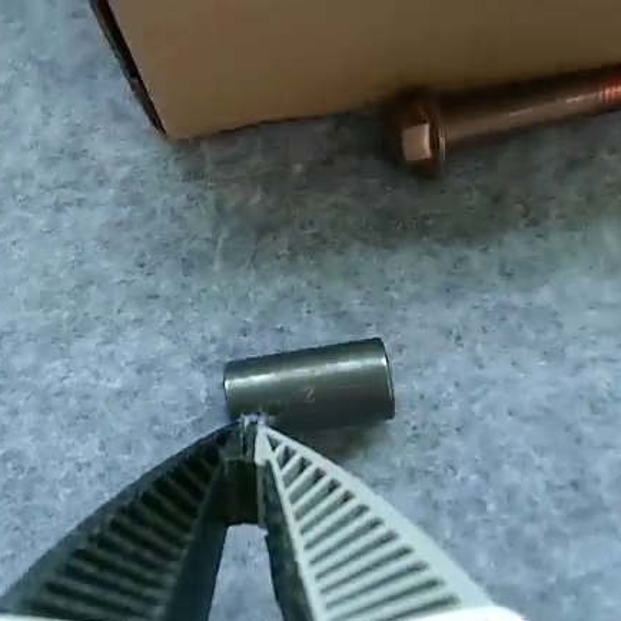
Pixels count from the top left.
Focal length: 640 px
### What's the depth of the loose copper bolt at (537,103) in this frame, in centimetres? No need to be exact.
15 cm, roughly.

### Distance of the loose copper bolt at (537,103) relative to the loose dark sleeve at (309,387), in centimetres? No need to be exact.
The distance is about 9 cm.

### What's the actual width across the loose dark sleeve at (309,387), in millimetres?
Looks like 16 mm.

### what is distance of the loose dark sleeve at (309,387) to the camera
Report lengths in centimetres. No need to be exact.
Estimated at 13 cm.

